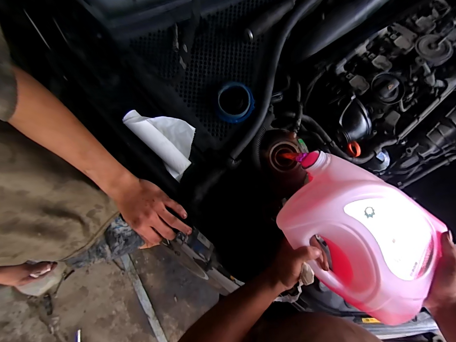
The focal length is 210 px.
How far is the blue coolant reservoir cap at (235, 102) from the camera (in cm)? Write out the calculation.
Edges: (234, 81), (234, 123)
Physical size ≈ 8.3 cm
Size in the image = 123 - 81 = 42 px
Distance = focal length · physical size / size in the image = 210 · 8.3 / 42 = 41.5 cm
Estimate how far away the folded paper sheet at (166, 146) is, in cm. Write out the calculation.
Edges: (125, 114), (182, 175)
Physical size ≈ 17.5 cm
Size in the image = √((182 - 125)² + (175 - 114)²) = 83 px
Distance = focal length · physical size / size in the image = 210 · 17.5 / 83 = 44.3 cm
